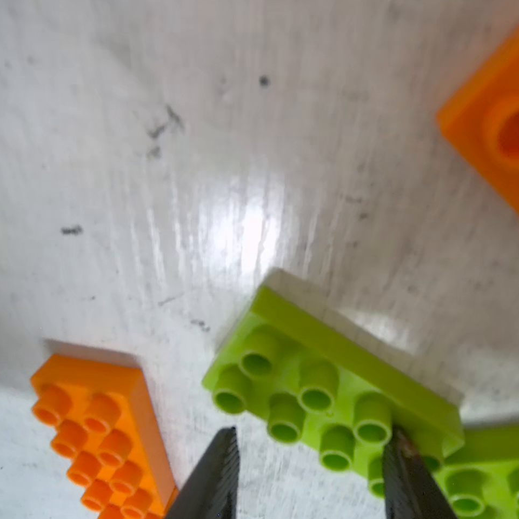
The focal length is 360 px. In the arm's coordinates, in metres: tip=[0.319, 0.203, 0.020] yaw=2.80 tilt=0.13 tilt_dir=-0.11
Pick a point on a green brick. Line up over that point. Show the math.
Green brick: at (321, 405)
Going straight down, the gripper lands at: (309, 435)
Gap right in the picture ≈ 0.003 m
Gap up in the picture ≈ 0.015 m
Picture right, in the arm's axes = (cos(yaw), sin(yaw)) = (cos(2.80), sin(2.80)) = (-0.942, 0.335)
Picture up, in the arm's axes = (-sin(yaw), cos(yaw)) = (-0.335, -0.942)
Move = gap right × picture right + gap up × picture up = 0.003 × (-0.942, 0.335) + 0.015 × (-0.335, -0.942) = (-0.008, -0.013) m
Target = tip + move = (0.319, 0.203) + (-0.008, -0.013) = (0.311, 0.190) m
Length of the move = √((-0.008)² + (-0.013)²) = 0.015 m
Lined up before moving (within 0.02 m)? 0.015 < 0.02, so yes
